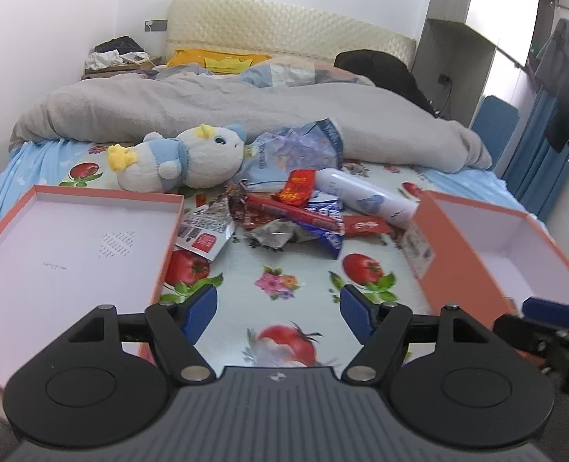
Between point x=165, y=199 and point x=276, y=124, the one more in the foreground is point x=165, y=199.
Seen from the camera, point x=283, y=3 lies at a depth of 1458 millimetres.
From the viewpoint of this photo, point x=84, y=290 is 279 millimetres away.
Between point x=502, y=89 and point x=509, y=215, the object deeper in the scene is point x=502, y=89.
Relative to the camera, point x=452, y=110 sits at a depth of 1849 millimetres.
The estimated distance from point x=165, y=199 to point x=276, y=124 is 335 millimetres.
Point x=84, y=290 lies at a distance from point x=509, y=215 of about 774 millimetres.
